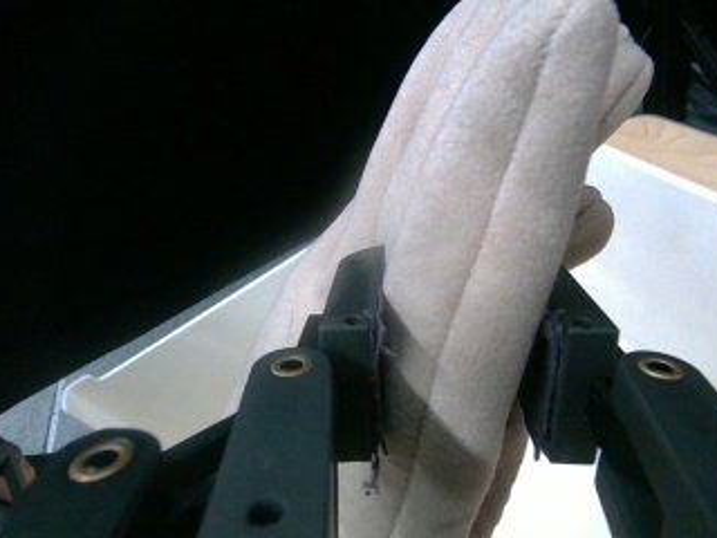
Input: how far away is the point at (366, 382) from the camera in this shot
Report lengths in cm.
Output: 7.4
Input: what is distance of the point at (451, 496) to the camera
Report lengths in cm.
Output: 7.8
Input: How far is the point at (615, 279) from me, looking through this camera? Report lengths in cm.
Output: 26.5
